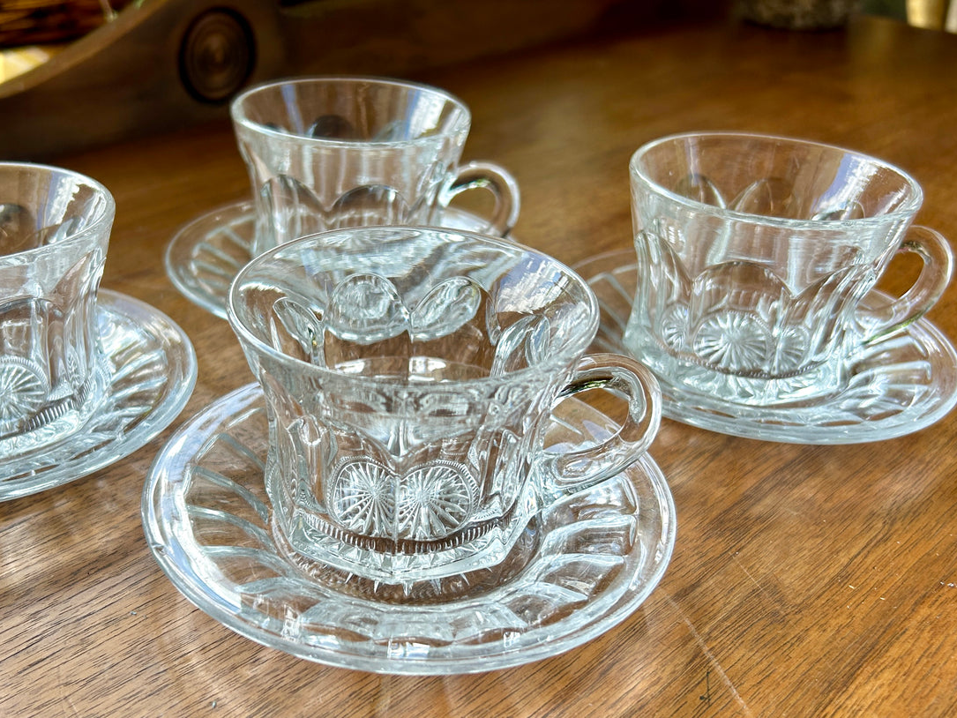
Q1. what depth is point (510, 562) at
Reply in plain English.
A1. The depth of point (510, 562) is 34.1 centimeters.

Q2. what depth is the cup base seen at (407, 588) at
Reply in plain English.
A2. The depth of the cup base seen at (407, 588) is 33.2 centimeters.

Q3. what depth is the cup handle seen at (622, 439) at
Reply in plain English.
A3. The depth of the cup handle seen at (622, 439) is 33.8 centimeters.

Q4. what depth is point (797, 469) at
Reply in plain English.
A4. The depth of point (797, 469) is 39.3 centimeters.

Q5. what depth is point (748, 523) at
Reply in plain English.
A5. The depth of point (748, 523) is 37.0 centimeters.

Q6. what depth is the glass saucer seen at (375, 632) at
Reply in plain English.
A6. The depth of the glass saucer seen at (375, 632) is 30.7 centimeters.

